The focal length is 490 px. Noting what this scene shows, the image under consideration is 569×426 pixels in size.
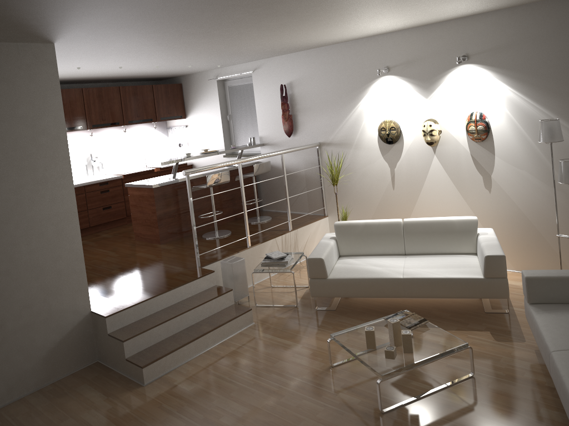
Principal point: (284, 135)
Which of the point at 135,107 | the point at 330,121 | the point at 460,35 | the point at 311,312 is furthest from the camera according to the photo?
the point at 135,107

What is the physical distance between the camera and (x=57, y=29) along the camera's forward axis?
3598 millimetres

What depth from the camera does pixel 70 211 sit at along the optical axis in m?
4.19

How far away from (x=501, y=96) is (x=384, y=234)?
75.2 inches

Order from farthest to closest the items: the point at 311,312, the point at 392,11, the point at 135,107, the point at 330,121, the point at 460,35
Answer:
the point at 135,107
the point at 330,121
the point at 460,35
the point at 311,312
the point at 392,11

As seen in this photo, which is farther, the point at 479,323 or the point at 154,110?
the point at 154,110

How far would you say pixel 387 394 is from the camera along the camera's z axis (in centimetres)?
335

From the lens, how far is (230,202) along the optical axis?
23.7 ft

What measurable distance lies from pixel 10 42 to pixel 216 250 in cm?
313

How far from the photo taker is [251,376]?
3769 mm

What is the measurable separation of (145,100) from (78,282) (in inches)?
173

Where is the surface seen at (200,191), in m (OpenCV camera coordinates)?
(-1.17, 0.78, 6.83)

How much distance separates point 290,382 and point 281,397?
19 centimetres

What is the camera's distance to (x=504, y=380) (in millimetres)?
3353

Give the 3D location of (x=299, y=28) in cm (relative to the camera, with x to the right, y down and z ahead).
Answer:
(15, -106, 481)

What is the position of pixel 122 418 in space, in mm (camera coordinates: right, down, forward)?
(-1136, 1989, 3411)

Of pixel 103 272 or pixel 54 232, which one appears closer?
pixel 54 232

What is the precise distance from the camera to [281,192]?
24.3 feet

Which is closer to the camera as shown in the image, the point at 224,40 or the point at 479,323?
the point at 479,323

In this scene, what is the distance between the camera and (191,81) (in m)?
8.55

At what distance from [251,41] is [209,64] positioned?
1956 mm

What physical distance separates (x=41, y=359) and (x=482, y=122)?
4.74 metres

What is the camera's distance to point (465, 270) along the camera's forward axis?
173 inches
